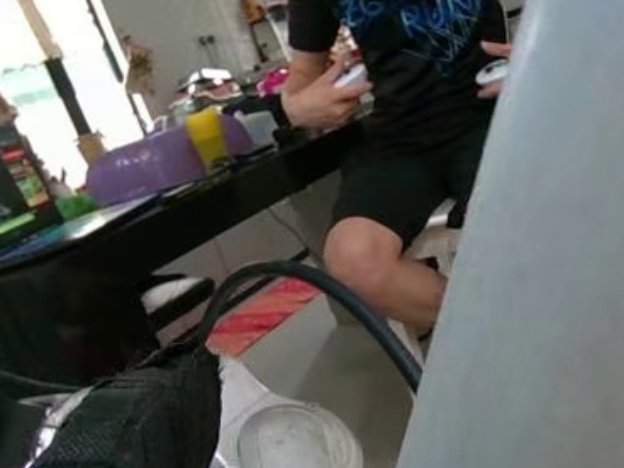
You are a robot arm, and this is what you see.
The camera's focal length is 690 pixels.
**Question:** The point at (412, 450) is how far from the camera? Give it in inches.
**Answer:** 2.5 in.

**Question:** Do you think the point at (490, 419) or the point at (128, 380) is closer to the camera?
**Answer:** The point at (490, 419) is the nearer one.

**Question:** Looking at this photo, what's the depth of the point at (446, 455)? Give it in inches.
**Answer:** Approximately 2.3 in.

